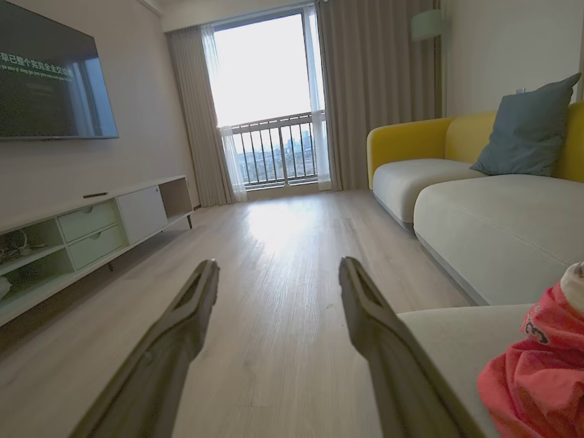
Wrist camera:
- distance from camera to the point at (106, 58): 2.26 m
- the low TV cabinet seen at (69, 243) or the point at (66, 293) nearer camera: the low TV cabinet seen at (69, 243)
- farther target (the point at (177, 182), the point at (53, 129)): the point at (177, 182)
